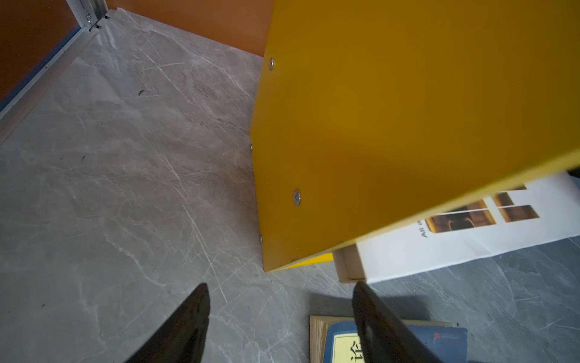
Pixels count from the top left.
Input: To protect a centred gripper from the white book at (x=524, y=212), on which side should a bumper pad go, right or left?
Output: Right
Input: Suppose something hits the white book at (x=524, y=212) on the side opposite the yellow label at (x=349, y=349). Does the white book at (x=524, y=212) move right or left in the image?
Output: Left
